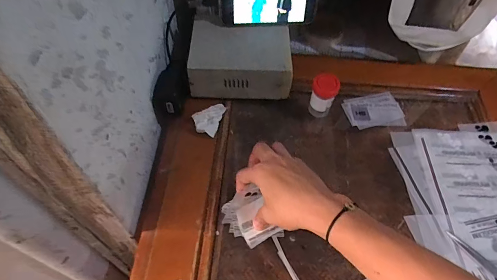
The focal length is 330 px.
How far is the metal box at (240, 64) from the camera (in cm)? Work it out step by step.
Edges: (187, 63), (292, 63)
Physical size ≈ 18.7 cm
Apparent size = 292 − 187 = 105 px
Depth = focal length × physical size / apparent size = 330 × 18.7 / 105 = 58.8 cm
